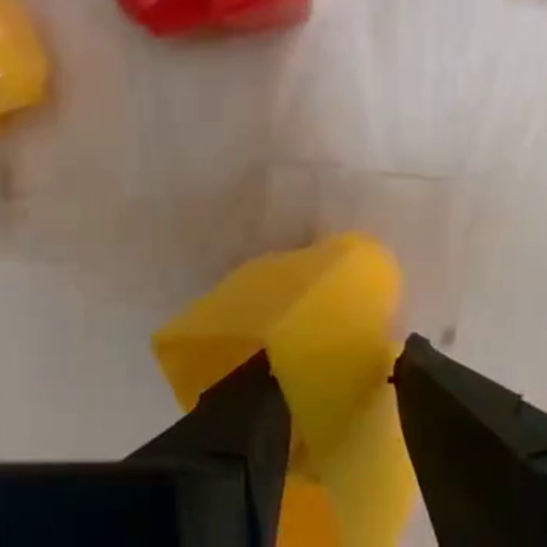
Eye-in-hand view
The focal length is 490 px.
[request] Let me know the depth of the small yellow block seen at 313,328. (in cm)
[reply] 10 cm.
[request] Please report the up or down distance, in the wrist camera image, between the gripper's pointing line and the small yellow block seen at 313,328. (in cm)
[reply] Up 1 cm.
